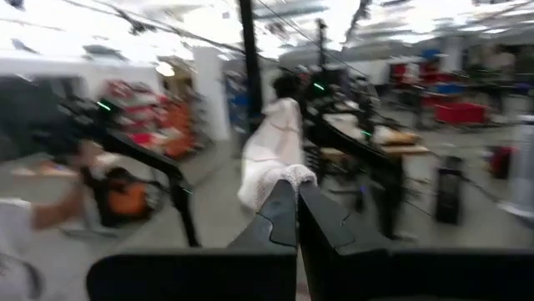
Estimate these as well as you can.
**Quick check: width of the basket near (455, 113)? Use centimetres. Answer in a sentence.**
The real-world width of the basket near (455, 113) is close to 30.0 cm.

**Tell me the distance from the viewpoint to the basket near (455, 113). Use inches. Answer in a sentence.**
The estimated depth of the basket near (455, 113) from the camera is 153.5 in.

